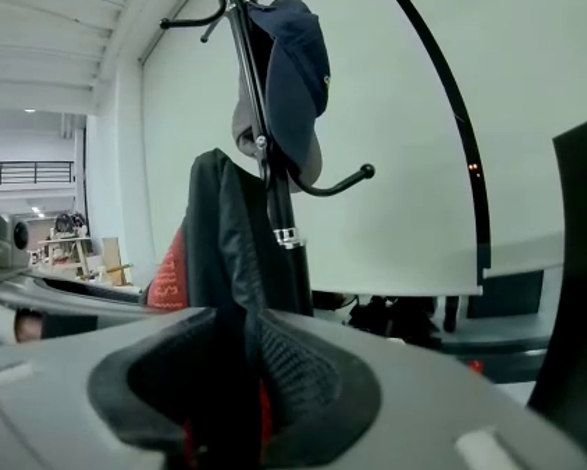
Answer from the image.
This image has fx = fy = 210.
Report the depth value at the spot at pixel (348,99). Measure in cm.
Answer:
It's roughly 54cm from the lens.
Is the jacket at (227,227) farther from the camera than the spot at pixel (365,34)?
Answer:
no
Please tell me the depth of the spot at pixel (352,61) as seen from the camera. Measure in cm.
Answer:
Depth: 50cm.
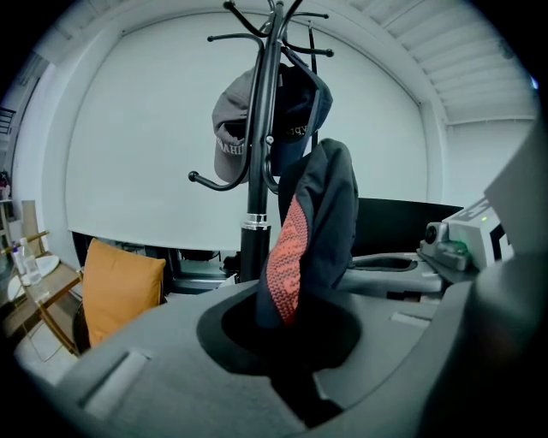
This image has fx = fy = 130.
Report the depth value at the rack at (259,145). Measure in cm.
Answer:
It's roughly 17cm from the lens.
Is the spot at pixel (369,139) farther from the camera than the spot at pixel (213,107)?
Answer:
yes
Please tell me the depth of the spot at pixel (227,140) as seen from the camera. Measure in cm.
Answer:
Depth: 20cm.
